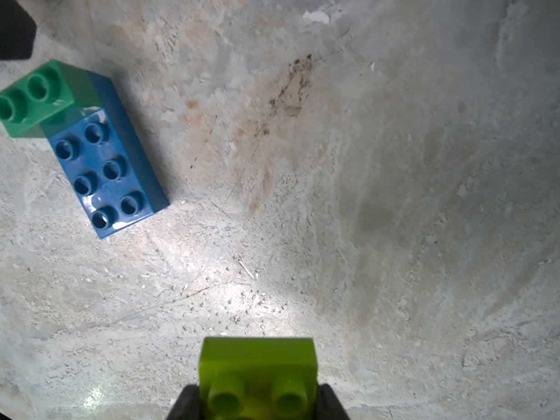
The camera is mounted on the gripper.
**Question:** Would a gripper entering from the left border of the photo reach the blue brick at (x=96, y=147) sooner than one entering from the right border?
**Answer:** yes

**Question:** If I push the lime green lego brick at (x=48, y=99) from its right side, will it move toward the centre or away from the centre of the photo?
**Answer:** away from the centre

